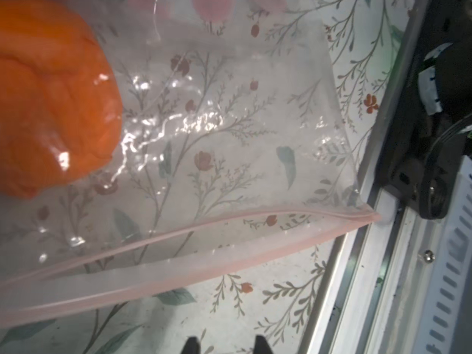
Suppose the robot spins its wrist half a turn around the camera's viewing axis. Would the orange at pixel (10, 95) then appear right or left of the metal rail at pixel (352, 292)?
right
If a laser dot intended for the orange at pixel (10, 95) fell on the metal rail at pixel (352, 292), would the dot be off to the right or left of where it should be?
right
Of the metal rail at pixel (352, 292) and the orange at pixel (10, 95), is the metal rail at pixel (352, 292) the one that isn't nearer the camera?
yes
